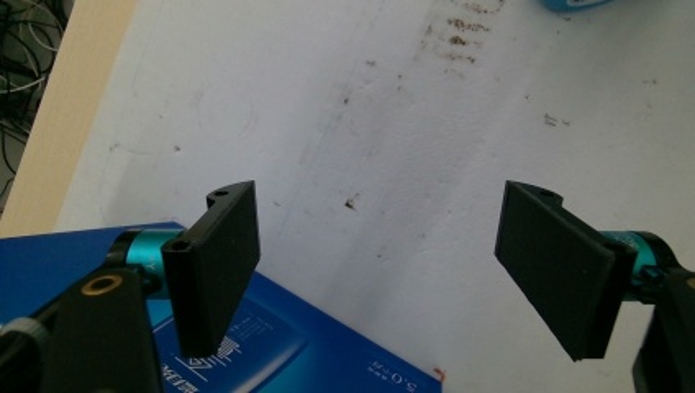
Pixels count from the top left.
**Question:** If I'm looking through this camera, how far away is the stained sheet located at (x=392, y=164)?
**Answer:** 25.2 centimetres

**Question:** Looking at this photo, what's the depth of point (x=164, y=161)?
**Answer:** 29.8 centimetres

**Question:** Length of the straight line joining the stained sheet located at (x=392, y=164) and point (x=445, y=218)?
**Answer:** 5.2 centimetres

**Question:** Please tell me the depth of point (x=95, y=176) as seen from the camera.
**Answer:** 31.7 centimetres

